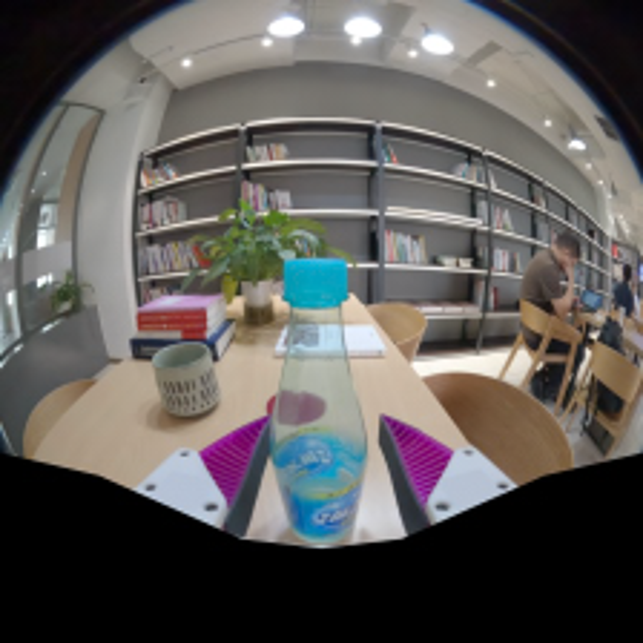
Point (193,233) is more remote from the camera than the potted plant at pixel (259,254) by 1414 millimetres.
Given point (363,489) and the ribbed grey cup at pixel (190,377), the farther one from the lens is the ribbed grey cup at pixel (190,377).
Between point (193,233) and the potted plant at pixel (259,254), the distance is 1869 millimetres.
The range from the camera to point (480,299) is 2107 millimetres.
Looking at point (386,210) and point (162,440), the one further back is point (386,210).
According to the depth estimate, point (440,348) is 2275 millimetres from the camera.
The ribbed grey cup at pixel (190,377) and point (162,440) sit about 105 millimetres from each other.
